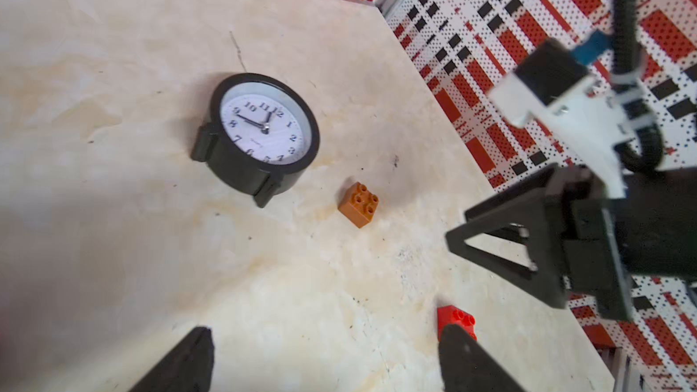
[request] How wide is the black clock, so I know how far to open the claw?
[A] 162 mm
[B] 95 mm
[reply] B
[request] How far off is the black clock from whoever took this picture?
[A] 148 mm
[B] 919 mm
[C] 500 mm
[D] 272 mm
[reply] D
